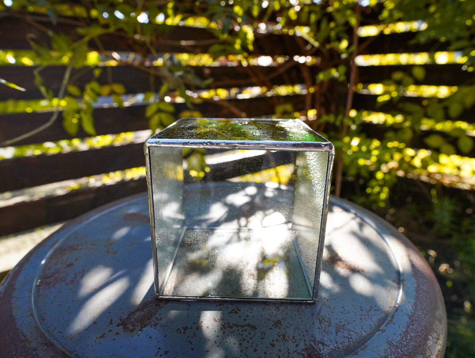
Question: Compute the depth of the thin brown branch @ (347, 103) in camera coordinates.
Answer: That's 89.9 centimetres.

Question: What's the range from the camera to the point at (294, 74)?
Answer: Somewhere near 107.2 centimetres.

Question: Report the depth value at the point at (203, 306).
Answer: Its depth is about 40.8 centimetres.

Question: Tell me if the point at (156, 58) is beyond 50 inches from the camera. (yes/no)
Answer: No

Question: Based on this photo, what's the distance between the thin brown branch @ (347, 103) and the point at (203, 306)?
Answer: It's about 68.4 centimetres.

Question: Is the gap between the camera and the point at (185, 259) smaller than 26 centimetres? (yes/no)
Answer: No

